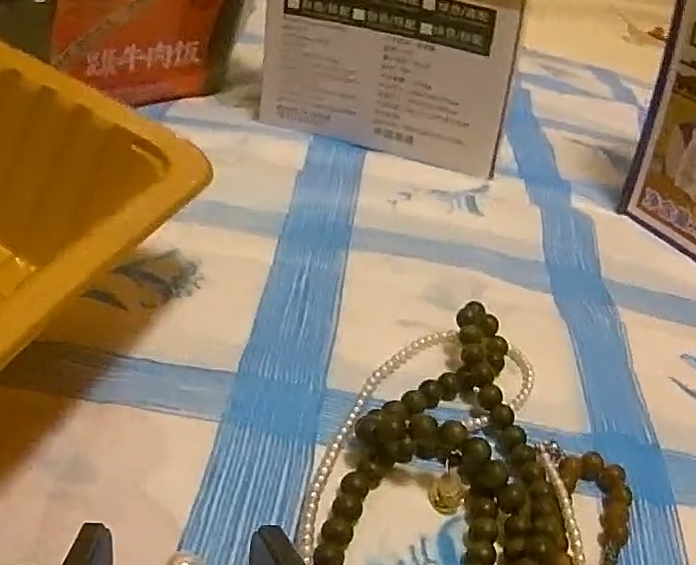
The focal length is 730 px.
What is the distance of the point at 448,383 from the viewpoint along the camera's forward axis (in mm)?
233

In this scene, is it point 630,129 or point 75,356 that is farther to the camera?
point 630,129

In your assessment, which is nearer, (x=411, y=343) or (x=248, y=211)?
(x=411, y=343)

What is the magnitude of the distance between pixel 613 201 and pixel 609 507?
0.234 metres

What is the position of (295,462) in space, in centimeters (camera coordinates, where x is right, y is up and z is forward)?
(-1.4, -4.9, 20.1)

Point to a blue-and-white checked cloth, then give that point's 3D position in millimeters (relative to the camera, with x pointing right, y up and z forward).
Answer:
(380, 235), at (14, 20, 316)

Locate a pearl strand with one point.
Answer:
(570, 520)

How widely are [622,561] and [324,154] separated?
0.249 m

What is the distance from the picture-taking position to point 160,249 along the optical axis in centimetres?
28.1

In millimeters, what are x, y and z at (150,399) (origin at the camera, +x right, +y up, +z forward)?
(-58, -34, 212)

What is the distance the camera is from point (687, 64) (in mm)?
336

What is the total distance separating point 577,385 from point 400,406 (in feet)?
0.237

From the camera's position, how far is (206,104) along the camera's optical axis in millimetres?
421

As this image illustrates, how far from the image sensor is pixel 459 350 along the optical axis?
257mm

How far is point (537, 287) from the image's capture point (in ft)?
0.990

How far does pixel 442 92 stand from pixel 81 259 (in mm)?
242

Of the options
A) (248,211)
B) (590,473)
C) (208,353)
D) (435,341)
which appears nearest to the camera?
(590,473)

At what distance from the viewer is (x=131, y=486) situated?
0.599 feet

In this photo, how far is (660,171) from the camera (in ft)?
1.191
